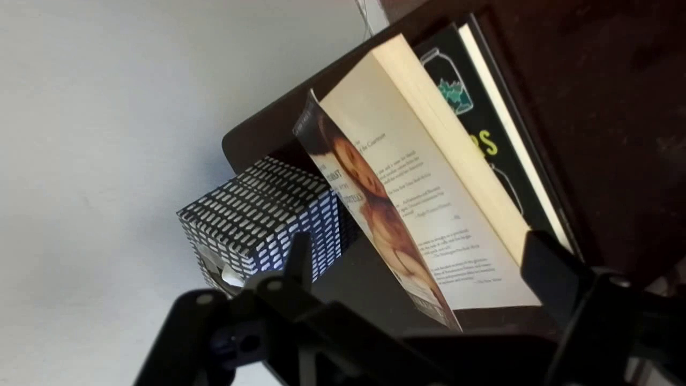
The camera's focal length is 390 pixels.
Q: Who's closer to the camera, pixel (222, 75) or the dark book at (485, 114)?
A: The dark book at (485, 114) is in front.
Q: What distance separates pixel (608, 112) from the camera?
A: It's roughly 23.6 centimetres from the lens.
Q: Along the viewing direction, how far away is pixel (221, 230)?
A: About 38.0 centimetres.
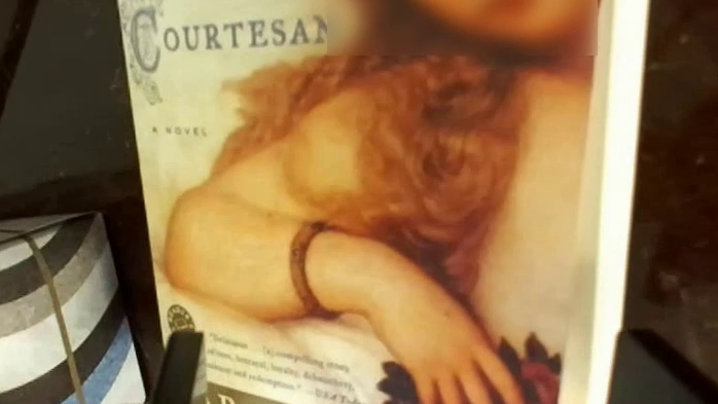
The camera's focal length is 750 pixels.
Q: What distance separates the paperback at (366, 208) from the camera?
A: It's roughly 18.6 centimetres from the lens.
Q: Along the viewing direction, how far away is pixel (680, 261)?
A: About 19.0 centimetres.
